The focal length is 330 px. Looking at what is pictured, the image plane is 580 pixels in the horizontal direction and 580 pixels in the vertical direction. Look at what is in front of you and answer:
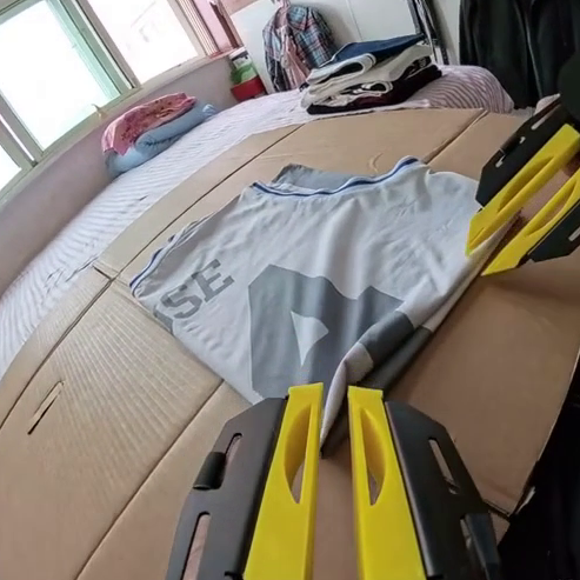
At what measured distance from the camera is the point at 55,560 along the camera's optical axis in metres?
0.341

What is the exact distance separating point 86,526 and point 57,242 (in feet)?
8.916

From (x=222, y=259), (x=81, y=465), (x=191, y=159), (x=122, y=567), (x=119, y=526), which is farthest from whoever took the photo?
(x=191, y=159)

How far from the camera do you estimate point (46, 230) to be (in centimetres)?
284.5

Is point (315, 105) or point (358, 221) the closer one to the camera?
point (358, 221)

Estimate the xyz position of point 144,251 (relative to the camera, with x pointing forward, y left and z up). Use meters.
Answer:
(1.012, 0.452, 0.139)

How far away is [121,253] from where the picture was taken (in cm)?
112.4

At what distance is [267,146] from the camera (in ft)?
4.235

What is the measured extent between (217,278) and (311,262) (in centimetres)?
19.4

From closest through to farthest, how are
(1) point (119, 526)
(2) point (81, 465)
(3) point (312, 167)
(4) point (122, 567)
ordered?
1. (4) point (122, 567)
2. (1) point (119, 526)
3. (2) point (81, 465)
4. (3) point (312, 167)

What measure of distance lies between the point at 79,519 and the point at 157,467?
19.1cm

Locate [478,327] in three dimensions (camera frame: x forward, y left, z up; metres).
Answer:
(0.358, -0.224, -0.035)

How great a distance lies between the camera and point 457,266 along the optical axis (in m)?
0.416

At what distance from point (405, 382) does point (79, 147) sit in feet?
12.179

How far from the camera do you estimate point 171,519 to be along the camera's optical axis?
0.321 metres

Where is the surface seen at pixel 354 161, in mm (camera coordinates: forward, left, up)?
(829, -154, 332)

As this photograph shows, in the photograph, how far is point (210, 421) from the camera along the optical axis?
0.405m

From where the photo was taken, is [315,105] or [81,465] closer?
[81,465]

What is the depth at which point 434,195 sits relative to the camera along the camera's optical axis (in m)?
0.545

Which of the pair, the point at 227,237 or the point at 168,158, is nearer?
the point at 227,237

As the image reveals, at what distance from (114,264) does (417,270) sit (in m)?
1.000

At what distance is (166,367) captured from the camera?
0.533 meters

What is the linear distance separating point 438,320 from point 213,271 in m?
0.440
